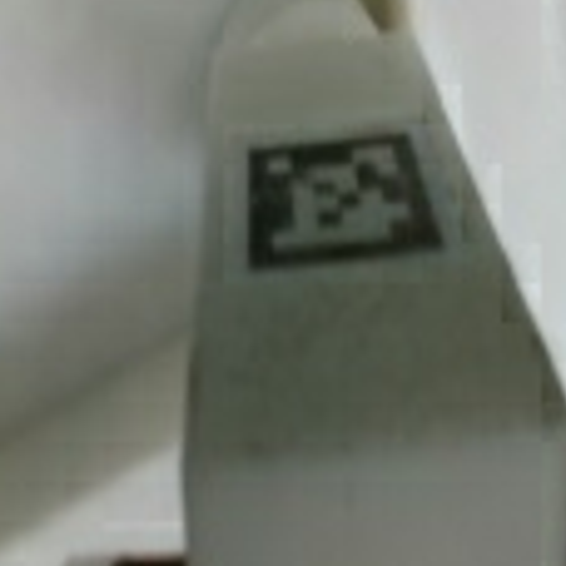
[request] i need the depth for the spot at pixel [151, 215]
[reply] Approx. 15.1cm.
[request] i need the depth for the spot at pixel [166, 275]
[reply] Approx. 15.4cm.
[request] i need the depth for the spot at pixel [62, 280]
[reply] Approx. 15.2cm.
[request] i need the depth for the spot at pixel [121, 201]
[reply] Approx. 15.0cm.
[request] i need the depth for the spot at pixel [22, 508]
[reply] Approx. 13.7cm.
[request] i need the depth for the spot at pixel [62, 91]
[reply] Approx. 14.4cm.
